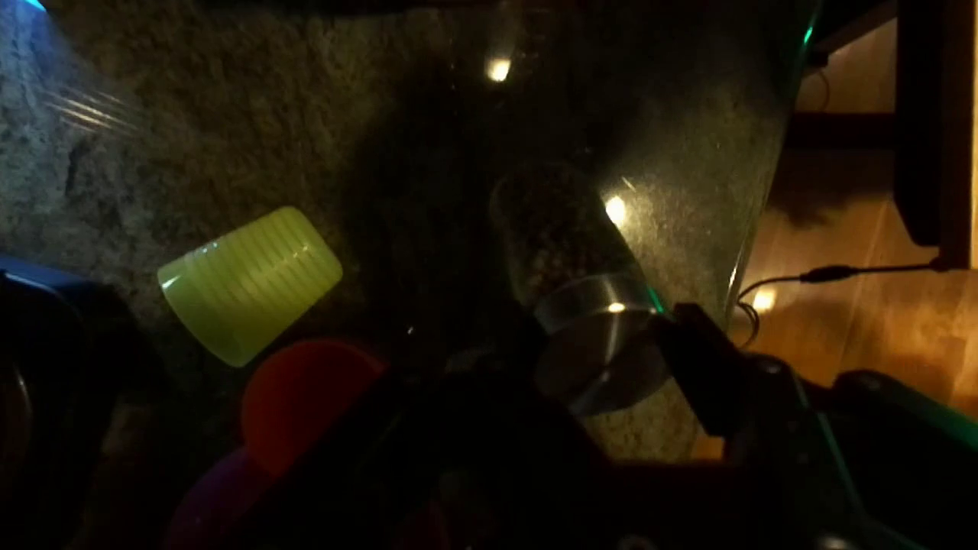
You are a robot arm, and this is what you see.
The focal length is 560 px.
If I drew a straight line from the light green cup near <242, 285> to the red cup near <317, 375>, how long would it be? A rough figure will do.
Close to 3 inches.
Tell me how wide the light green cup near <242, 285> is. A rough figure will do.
I'd estimate 3 inches.
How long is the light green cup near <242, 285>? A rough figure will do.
close to 4 inches
